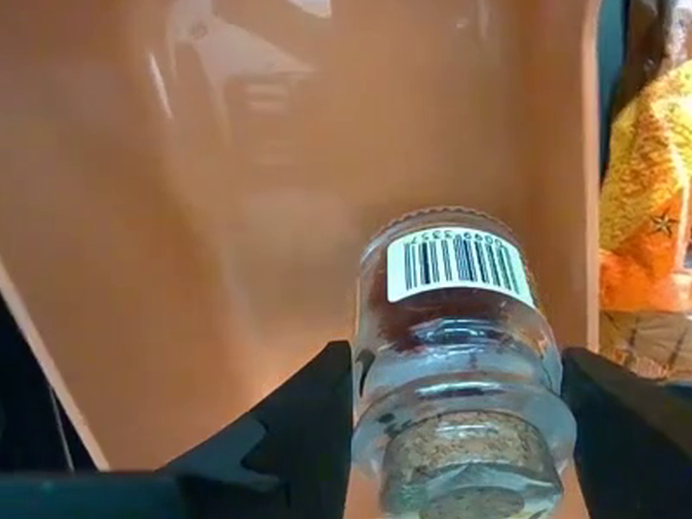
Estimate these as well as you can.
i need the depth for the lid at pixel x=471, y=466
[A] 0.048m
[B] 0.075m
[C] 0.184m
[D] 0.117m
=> B
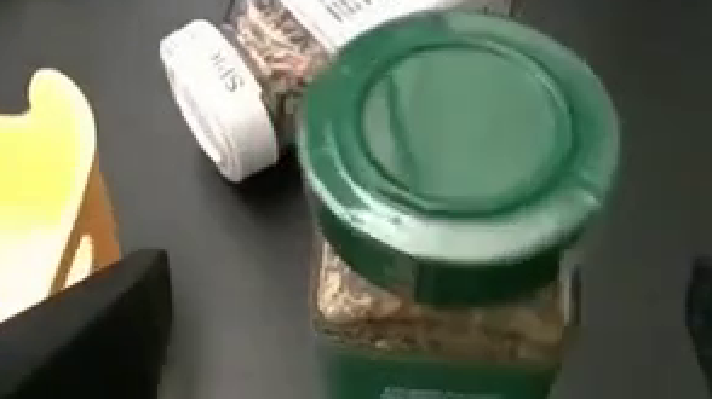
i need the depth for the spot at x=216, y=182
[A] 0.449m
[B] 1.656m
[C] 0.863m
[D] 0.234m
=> D
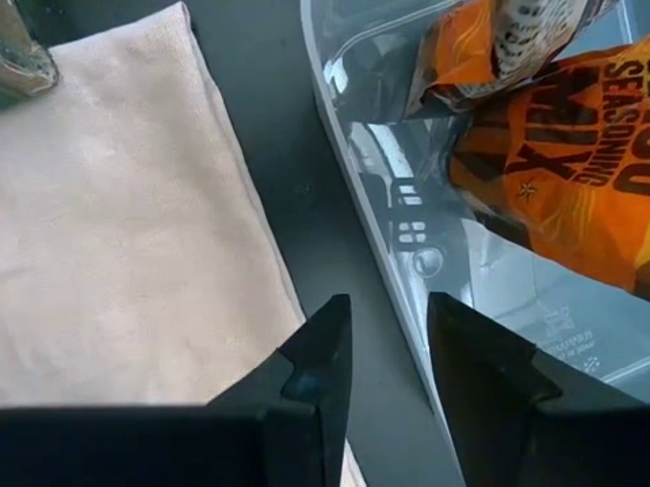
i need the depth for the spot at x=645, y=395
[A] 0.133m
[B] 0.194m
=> B
